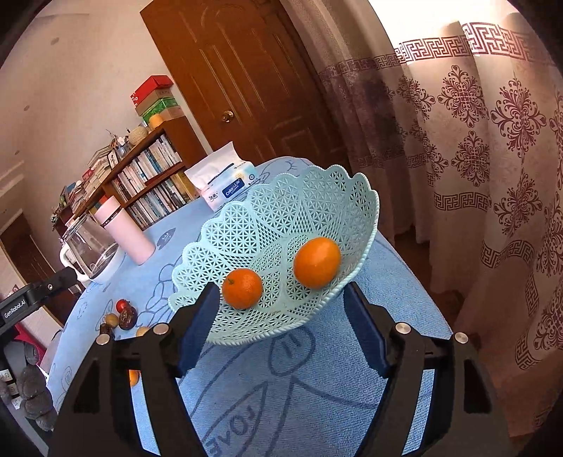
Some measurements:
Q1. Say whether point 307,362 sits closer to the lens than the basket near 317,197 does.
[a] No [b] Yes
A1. [b]

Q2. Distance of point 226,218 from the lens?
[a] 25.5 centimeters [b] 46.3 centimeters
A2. [a]

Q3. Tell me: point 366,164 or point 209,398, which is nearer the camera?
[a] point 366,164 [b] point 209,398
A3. [b]

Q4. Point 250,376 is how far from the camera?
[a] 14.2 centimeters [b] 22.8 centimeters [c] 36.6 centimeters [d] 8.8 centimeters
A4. [a]

